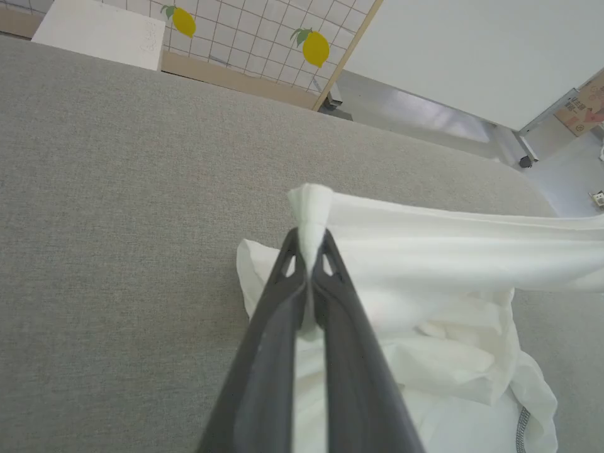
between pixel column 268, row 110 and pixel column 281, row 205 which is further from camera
Pixel column 268, row 110.
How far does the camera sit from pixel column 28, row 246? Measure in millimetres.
196 millimeters.
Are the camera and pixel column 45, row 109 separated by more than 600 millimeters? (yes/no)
No.
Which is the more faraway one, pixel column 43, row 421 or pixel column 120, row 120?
Pixel column 120, row 120.
